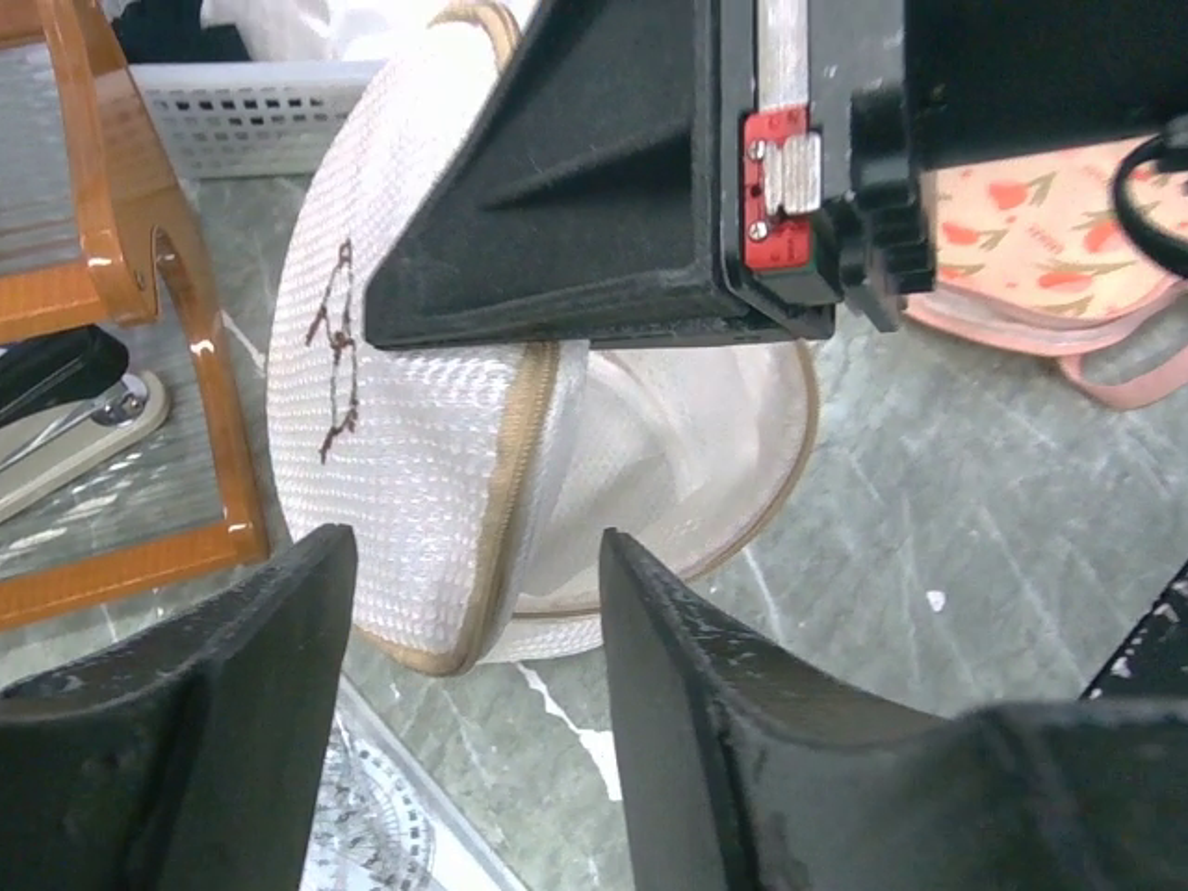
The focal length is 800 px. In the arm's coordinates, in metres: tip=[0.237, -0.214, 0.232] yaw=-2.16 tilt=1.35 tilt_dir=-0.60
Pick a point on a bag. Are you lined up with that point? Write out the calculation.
Bag: pixel (476, 450)
Spot straight below the gripper: (477, 546)
Gap right in the image ~ -0.001 m
Gap up in the image ~ 0.016 m
Image right, in the arm's axes = (cos(yaw), sin(yaw)) = (cos(-2.16), sin(-2.16)) = (-0.556, -0.831)
Image up, in the arm's axes = (-sin(yaw), cos(yaw)) = (0.831, -0.556)
Move = gap right * image right + gap up * image up = -0.001 * (-0.556, -0.831) + 0.016 * (0.831, -0.556) = (0.014, -0.008) m
Goal = tip + move = (0.237, -0.214) + (0.014, -0.008) = (0.251, -0.222) m
Distance to move = sqrt(0.014**2 + (-0.008)**2) = 0.016 m
Lined up (within 0.02 m)? 0.016 < 0.02, so yes
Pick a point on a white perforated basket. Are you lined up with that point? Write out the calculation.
White perforated basket: pixel (253, 116)
Spot straight below the gripper: (477, 546)
Gap right in the image ~ -0.115 m
Gap up in the image ~ 0.264 m
Image right, in the arm's axes = (cos(yaw), sin(yaw)) = (cos(-2.16), sin(-2.16)) = (-0.556, -0.831)
Image up, in the arm's axes = (-sin(yaw), cos(yaw)) = (0.831, -0.556)
Move = gap right * image right + gap up * image up = -0.115 * (-0.556, -0.831) + 0.264 * (0.831, -0.556) = (0.283, -0.051) m
Goal = tip + move = (0.237, -0.214) + (0.283, -0.051) = (0.520, -0.265) m
Distance to move = sqrt(0.283**2 + (-0.051)**2) = 0.288 m
Lined up (within 0.02 m)? 0.288 >= 0.02, so no
